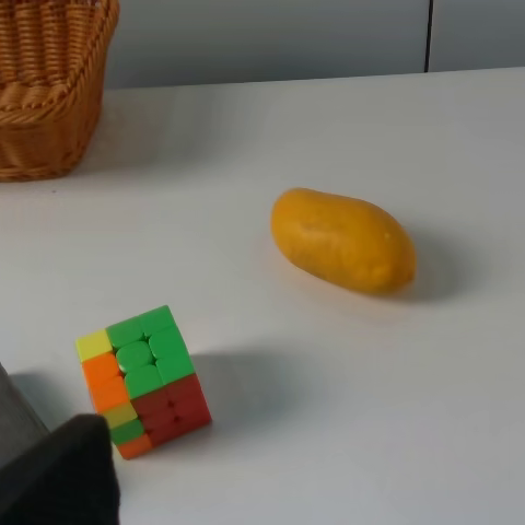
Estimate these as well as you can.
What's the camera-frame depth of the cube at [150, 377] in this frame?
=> The depth is 354 millimetres.
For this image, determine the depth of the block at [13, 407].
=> Close to 383 millimetres.
